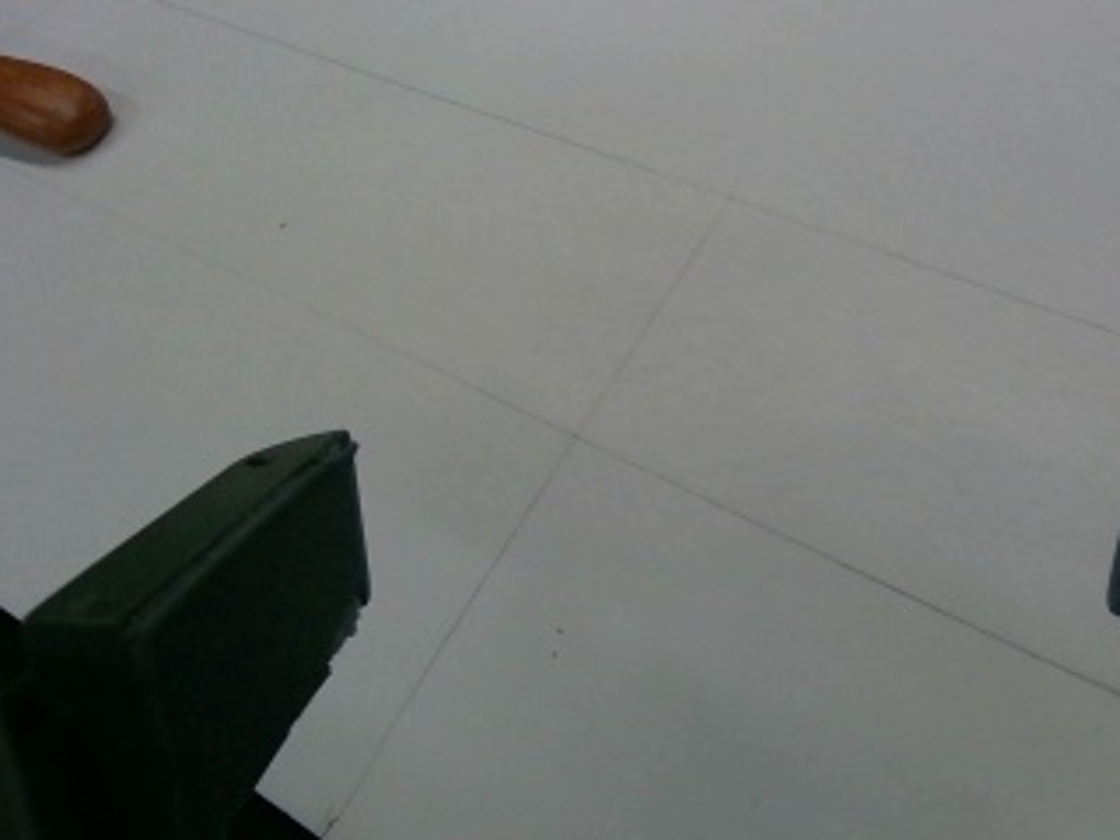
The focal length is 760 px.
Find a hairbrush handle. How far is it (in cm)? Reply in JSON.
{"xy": [19, 92], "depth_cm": 25.8}
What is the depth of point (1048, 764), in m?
0.16
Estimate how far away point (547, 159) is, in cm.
25.1
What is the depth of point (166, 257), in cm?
24.6
